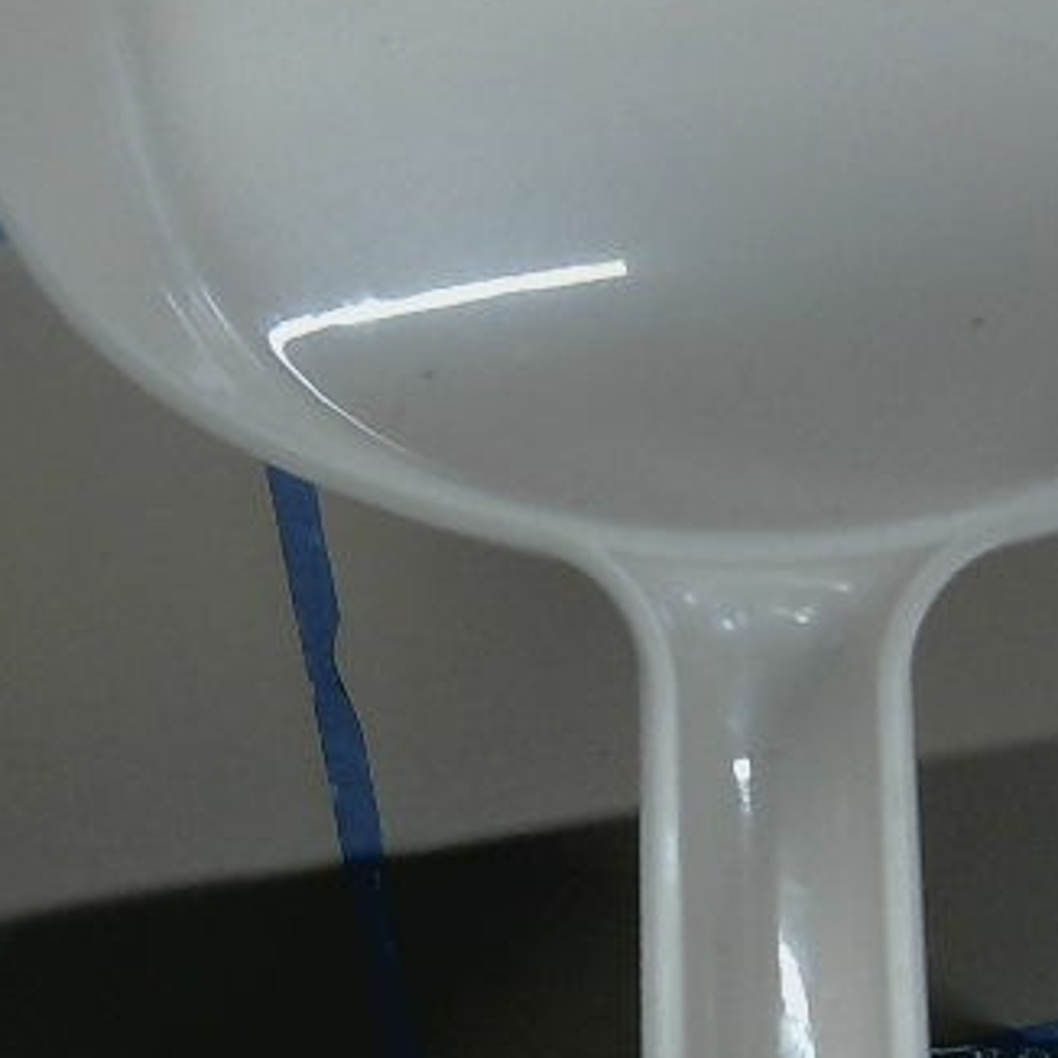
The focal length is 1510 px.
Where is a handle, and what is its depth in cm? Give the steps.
Pixel: (783, 942)
Edge pixels: (642, 1026), (924, 1021)
Span in pixels = √((924 − 642)² + (1026 − 1021)²) = 282 px
True span ≈ 3.1 cm
Distance from the camera = focal length × true span ÷ span in pixels = 1510 × 3.1 ÷ 282 = 16.6 cm
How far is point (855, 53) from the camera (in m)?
0.23
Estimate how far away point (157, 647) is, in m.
0.34
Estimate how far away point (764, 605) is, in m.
0.18
